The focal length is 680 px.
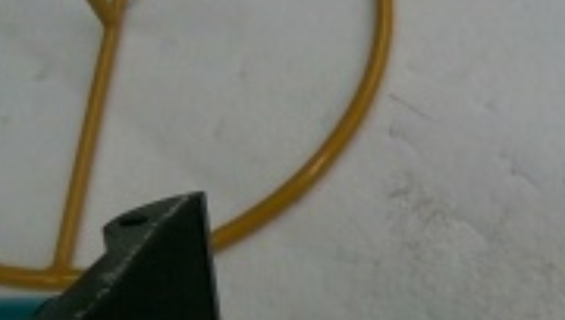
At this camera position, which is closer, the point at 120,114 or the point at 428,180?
the point at 428,180

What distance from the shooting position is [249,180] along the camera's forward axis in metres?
0.179

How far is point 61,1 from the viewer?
0.213 metres

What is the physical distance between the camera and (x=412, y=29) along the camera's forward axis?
0.191 metres

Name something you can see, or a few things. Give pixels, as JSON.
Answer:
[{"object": "wire stand", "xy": [108, 51]}]

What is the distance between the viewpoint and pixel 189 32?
0.203m

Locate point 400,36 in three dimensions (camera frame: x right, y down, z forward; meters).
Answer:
(0.033, -0.035, 0.191)

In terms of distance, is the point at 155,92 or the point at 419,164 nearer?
the point at 419,164

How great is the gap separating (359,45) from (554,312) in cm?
9.0

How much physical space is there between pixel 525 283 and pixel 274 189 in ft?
0.220

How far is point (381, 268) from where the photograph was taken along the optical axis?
162 millimetres

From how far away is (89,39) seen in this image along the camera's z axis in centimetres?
20.6

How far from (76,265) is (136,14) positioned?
0.245ft

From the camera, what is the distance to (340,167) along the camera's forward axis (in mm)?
176

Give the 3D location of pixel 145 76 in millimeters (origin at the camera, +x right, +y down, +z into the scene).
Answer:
(-36, -22, 198)

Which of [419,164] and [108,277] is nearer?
[108,277]

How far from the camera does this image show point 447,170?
17.1cm

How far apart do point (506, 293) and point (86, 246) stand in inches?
4.07
